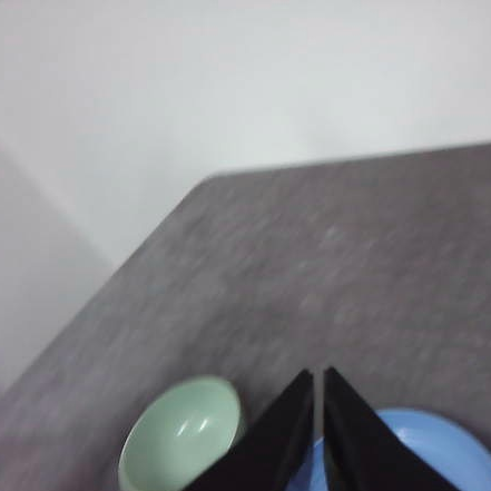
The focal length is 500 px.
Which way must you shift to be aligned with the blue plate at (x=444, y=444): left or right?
I'm going with right.
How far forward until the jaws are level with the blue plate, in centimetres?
Close to 24.2 cm.
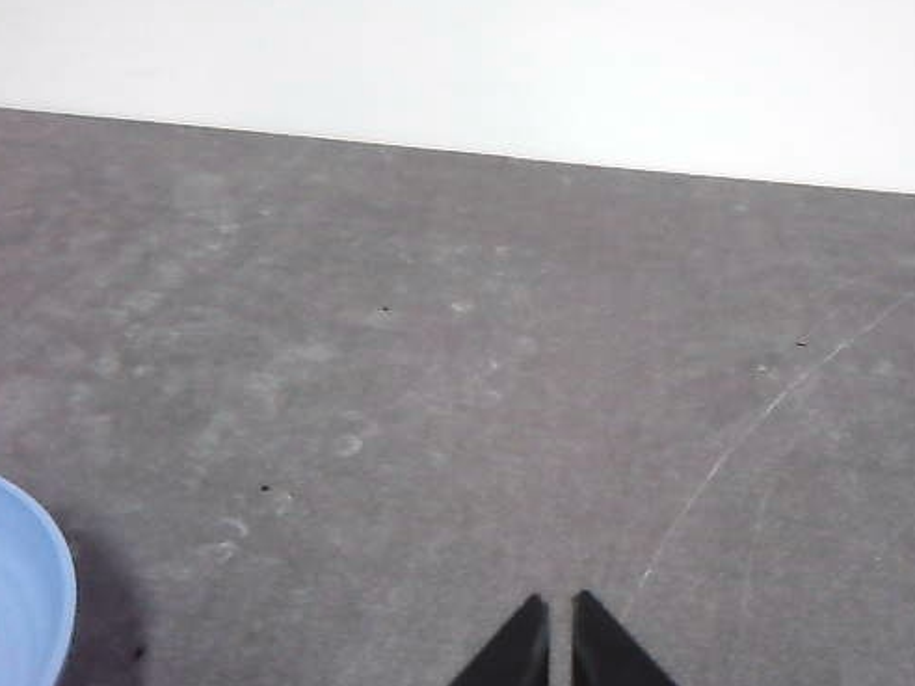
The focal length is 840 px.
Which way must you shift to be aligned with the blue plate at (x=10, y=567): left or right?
I'm going with left.
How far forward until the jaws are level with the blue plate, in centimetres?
Close to 12.3 cm.
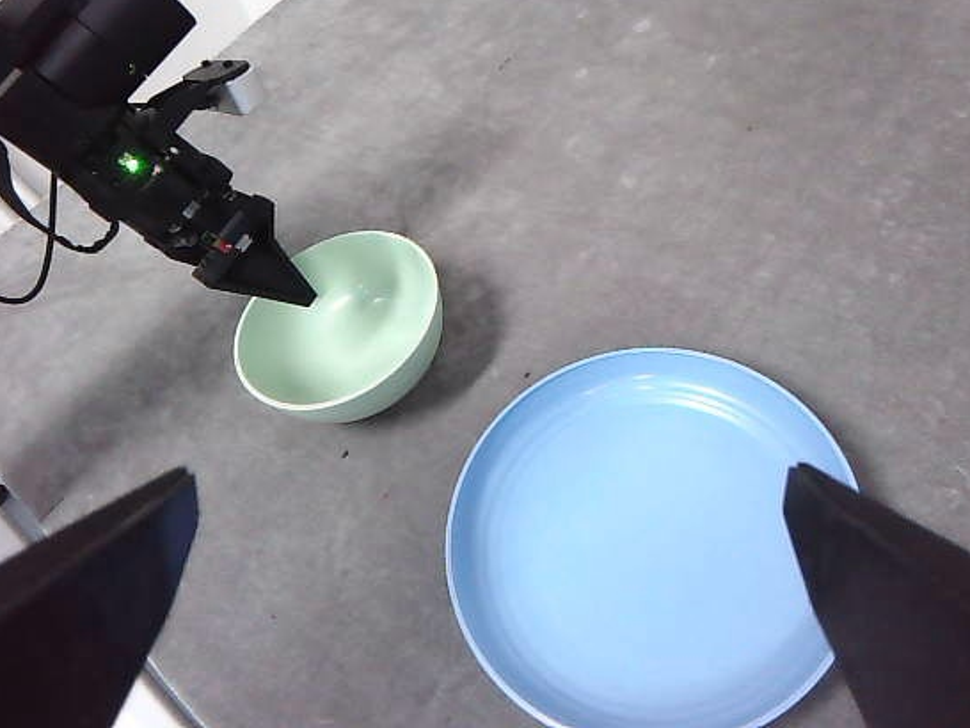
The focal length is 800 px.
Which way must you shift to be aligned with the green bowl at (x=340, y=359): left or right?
I'm going with left.
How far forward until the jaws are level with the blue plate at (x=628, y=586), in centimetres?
Close to 20.8 cm.
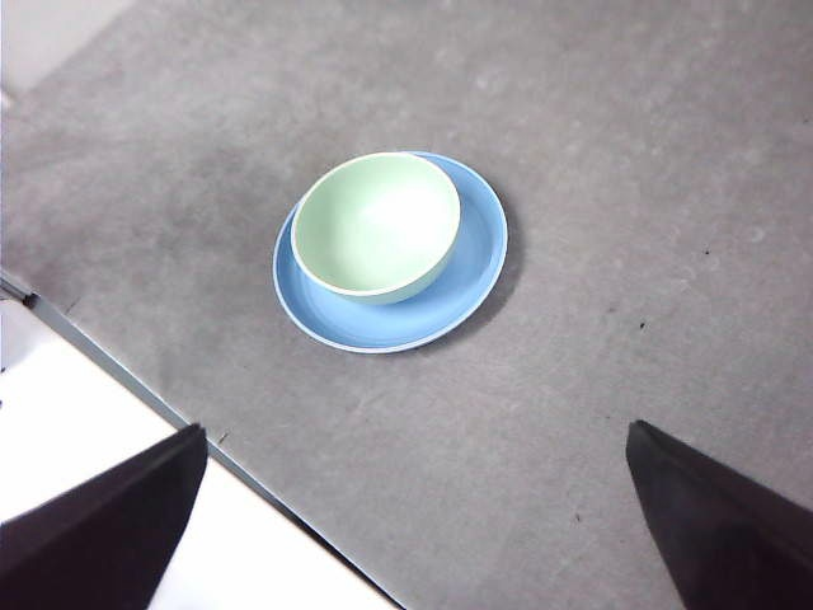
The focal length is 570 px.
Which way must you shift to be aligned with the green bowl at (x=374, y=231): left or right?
I'm going with left.
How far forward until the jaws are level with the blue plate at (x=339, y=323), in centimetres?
Close to 32.8 cm.
